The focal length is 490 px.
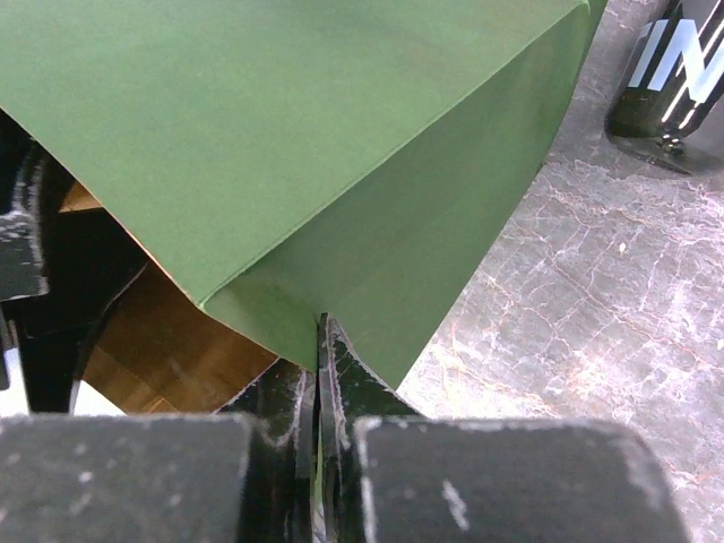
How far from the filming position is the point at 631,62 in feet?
0.864

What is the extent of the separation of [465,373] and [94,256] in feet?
0.794

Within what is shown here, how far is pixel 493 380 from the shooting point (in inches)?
12.99

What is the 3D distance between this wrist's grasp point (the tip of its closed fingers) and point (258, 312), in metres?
0.046

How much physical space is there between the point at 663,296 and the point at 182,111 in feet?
0.956

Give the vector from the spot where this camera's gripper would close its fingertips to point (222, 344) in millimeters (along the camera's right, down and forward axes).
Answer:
(-47, 14, 56)

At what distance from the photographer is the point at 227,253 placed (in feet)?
0.321

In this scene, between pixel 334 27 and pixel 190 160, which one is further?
pixel 334 27

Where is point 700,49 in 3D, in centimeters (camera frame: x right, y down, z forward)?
(15.4, -10.1, 23.4)

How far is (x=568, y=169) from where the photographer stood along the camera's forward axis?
0.317 m

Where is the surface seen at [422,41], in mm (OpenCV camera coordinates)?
(19, -74, 159)

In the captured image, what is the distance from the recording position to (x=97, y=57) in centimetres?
11.5

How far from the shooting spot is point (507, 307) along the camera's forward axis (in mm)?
328

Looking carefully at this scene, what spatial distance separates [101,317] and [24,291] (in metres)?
0.089

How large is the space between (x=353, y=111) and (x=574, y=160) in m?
0.231

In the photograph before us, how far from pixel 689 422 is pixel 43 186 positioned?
1.107 ft

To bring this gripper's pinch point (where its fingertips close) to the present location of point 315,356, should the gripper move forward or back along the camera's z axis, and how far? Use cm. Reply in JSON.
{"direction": "back", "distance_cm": 3.4}

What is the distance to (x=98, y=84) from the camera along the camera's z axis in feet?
0.362

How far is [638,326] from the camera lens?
30.3cm

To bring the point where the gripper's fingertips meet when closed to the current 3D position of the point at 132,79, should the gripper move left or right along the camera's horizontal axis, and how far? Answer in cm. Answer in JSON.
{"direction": "left", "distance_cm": 4.2}

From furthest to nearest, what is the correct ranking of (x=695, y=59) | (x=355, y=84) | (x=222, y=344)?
1. (x=695, y=59)
2. (x=222, y=344)
3. (x=355, y=84)

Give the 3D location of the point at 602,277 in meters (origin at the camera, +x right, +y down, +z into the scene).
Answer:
(0.146, 0.004, 0.310)

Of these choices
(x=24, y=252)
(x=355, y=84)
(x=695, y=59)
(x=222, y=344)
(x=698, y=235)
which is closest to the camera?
(x=24, y=252)

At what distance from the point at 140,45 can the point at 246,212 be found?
0.191 feet

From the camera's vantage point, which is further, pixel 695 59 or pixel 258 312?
pixel 695 59

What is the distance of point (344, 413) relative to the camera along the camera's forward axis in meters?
0.078
